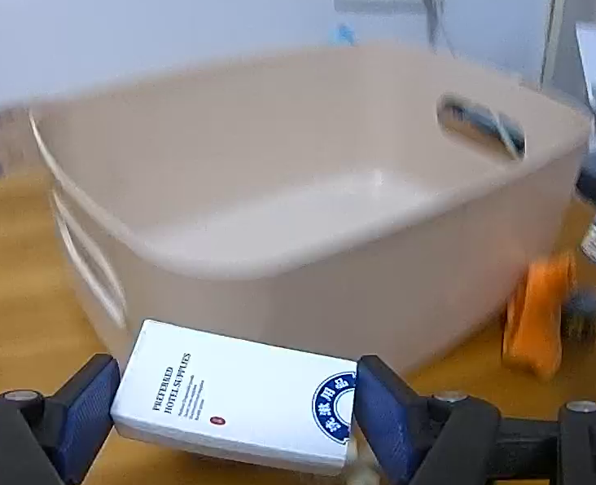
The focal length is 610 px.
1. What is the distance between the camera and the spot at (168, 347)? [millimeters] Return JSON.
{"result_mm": 147}
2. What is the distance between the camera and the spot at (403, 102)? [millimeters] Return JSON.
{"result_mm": 455}
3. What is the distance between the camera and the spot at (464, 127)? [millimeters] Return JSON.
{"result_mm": 429}
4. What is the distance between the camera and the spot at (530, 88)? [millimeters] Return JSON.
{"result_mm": 373}
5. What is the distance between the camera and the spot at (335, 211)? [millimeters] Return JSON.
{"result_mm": 446}
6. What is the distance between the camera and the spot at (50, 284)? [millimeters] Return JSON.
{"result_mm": 362}
